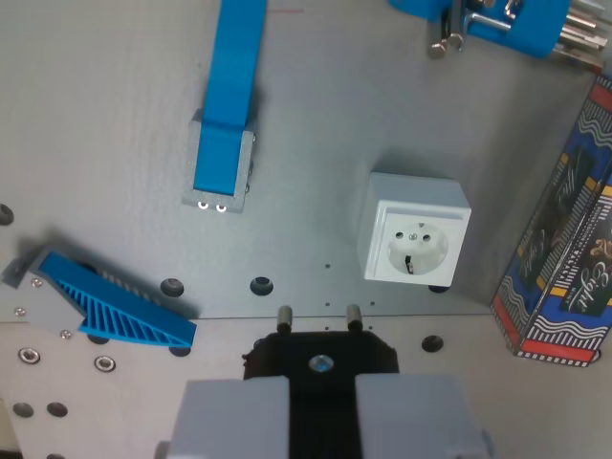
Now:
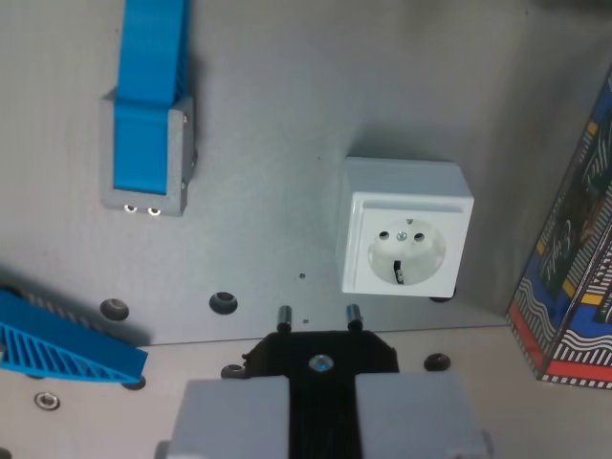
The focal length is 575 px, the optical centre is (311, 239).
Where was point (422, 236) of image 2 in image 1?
[428, 237]
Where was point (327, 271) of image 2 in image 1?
[348, 263]
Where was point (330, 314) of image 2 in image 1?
[348, 299]
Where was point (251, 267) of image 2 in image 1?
[286, 257]
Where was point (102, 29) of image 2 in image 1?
[190, 64]
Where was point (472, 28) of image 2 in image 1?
[475, 78]
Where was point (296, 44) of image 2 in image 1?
[339, 83]
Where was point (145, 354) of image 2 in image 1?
[195, 325]
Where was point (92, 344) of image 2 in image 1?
[154, 314]
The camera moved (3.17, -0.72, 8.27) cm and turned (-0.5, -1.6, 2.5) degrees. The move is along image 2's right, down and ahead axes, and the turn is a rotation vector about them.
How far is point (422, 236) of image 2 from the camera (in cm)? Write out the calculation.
In image 1: (428, 237)
Lens distortion: small
Without the rotation = (428, 237) rotated by (0.5, 1.6, -2.5) degrees = (445, 226)
Parallax in x = 445 - 422 = 23 px
Pixels from centre = 445 - 311 = 134 px
Depth = (focal length * move right - pixels from centre * move ahead) / parallax = (575 * 3.17 - 134 * 8.27) / 23 = (1822.75 - 1108.18) / 23 = 714.57 / 23 = 31.1 cm
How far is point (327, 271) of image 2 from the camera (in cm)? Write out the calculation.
In image 1: (348, 263)
Lens distortion: small
Without the rotation = (348, 263) rotated by (0.5, 1.6, -2.5) degrees = (365, 256)
Parallax in x = 365 - 327 = 38 px
Pixels from centre = 365 - 311 = 54 px
Depth = (focal length * move right - pixels from centre * move ahead) / parallax = (575 * 3.17 - 54 * 8.27) / 38 = (1822.75 - 446.58) / 38 = 1376.17 / 38 = 36.2 cm
